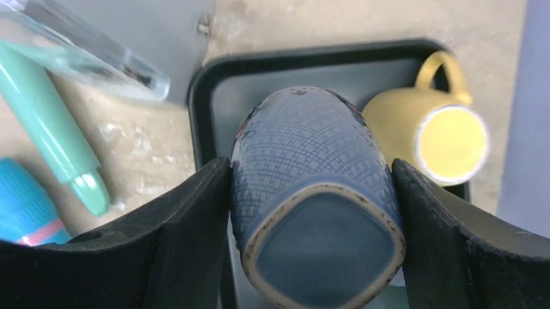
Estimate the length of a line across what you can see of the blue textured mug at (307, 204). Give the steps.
True span ≈ 5.0 cm
Opposite edges: (232, 223), (392, 184)
Span in the image = √((392 - 232)² + (223 - 184)²) = 165 px
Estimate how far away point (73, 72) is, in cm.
24.9
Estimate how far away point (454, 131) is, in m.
0.25
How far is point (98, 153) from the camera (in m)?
0.32
